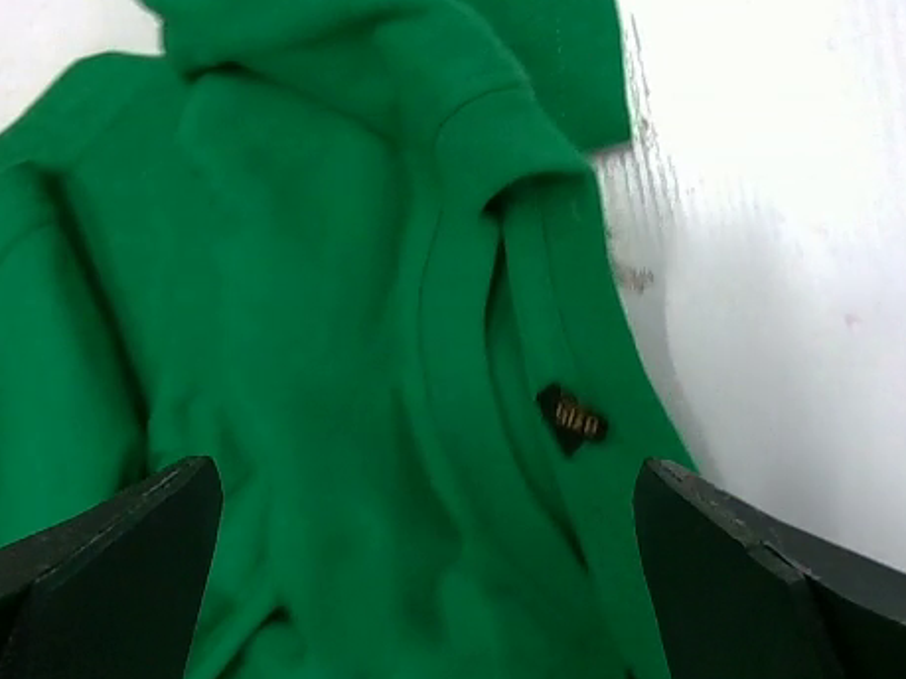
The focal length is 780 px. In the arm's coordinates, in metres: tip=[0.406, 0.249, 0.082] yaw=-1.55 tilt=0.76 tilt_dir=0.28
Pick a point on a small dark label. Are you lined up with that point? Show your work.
Small dark label: pixel (571, 415)
Where the gripper would land, going straight down: (481, 415)
Gap right in the image ≈ 0.024 m
Gap up in the image ≈ 0.003 m
Image right, in the arm's axes = (cos(yaw), sin(yaw)) = (cos(-1.55), sin(-1.55)) = (0.021, -1.000)
Image up, in the arm's axes = (-sin(yaw), cos(yaw)) = (1.000, 0.021)
Move = gap right · image right + gap up · image up = 0.024 · (0.021, -1.000) + 0.003 · (1.000, 0.021) = (0.004, -0.024) m
Goal = tip + move = (0.406, 0.249) + (0.004, -0.024) = (0.410, 0.225) m
Length of the move = √(0.004² + (-0.024)²) = 0.024 m
Lined up (within 0.02 m)? 0.024 ≥ 0.02, so no
